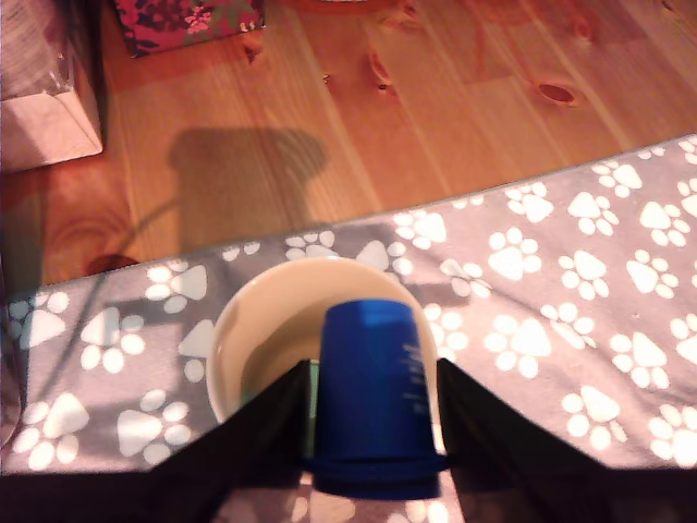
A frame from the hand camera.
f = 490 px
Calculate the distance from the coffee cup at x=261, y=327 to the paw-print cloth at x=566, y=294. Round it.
18 cm
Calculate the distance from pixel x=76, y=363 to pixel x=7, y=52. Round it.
15 cm
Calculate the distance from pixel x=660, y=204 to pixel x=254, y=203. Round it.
26 cm
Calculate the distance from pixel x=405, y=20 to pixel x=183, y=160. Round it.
21 cm
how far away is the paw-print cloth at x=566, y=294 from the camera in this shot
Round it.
28 cm
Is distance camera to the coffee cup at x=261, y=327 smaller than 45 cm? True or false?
true
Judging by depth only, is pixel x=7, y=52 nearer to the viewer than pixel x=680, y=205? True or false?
true
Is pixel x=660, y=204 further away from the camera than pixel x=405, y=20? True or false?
false
